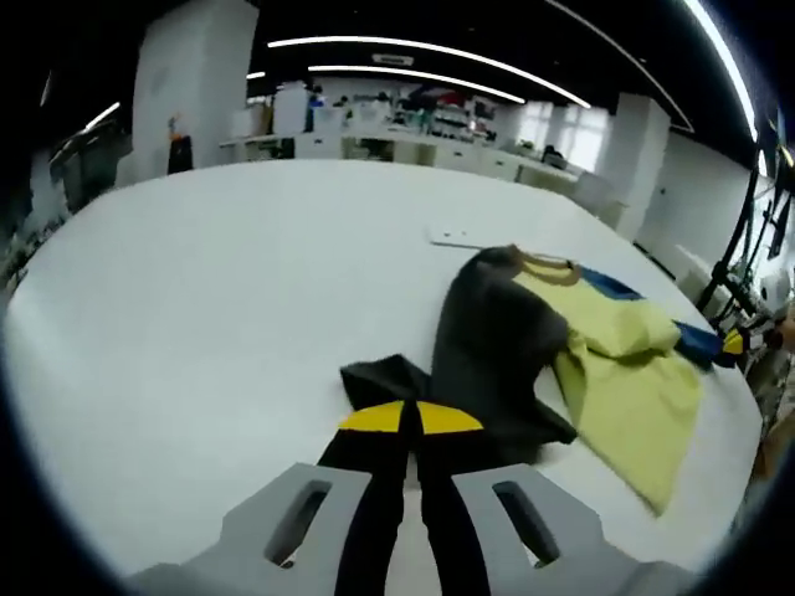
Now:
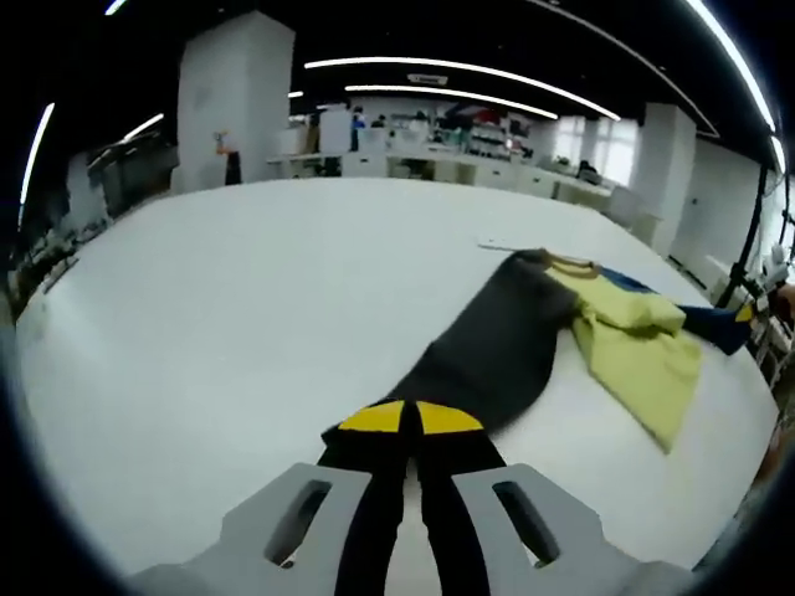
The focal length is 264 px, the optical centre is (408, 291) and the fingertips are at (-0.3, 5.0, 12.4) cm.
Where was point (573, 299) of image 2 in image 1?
[555, 320]
